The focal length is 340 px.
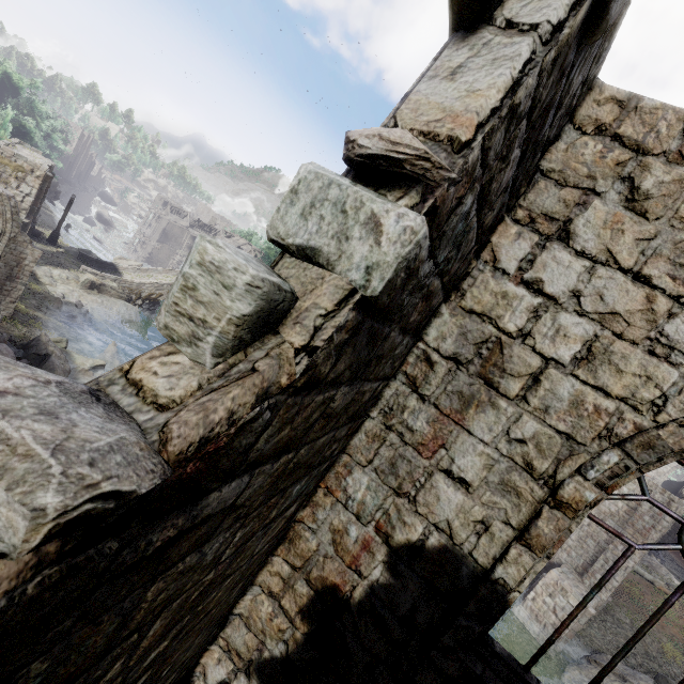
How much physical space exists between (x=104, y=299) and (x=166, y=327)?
104 ft

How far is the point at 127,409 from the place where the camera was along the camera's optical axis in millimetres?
981

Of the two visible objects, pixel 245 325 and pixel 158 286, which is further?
pixel 158 286

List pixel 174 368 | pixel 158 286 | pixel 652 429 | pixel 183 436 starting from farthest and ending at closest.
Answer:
pixel 158 286 → pixel 652 429 → pixel 174 368 → pixel 183 436

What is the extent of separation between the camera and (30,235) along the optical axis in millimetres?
28062

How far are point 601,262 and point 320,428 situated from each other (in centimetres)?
245

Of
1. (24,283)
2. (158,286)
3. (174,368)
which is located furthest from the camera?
(158,286)

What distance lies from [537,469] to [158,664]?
114 inches

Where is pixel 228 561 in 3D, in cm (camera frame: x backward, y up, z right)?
(-205, -131, -68)

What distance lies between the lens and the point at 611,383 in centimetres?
253

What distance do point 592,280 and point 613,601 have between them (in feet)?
98.0

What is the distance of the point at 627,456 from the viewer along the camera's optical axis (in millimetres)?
2443

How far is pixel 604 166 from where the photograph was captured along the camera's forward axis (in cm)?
264

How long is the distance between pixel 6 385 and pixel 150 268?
126ft

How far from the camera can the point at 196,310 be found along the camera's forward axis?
3.67 ft

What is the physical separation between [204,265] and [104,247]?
58860 millimetres

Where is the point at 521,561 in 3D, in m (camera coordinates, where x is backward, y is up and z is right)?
(-2.63, -1.69, 1.38)

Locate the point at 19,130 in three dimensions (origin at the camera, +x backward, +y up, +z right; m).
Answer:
(-34.12, 21.06, -32.15)

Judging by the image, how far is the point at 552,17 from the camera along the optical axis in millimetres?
1383

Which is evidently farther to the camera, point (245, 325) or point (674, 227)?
point (674, 227)

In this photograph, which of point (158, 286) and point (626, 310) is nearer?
point (626, 310)

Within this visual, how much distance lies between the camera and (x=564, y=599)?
17.9 m

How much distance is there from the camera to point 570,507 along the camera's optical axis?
2.56m
